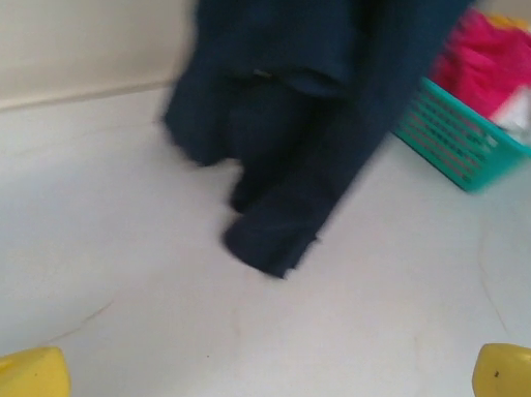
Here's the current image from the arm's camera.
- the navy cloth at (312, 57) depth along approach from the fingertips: 0.185 metres.
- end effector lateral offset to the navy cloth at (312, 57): Right 0.026 metres.
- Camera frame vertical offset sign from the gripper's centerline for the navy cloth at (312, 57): Up.
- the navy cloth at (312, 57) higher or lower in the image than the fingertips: Higher.
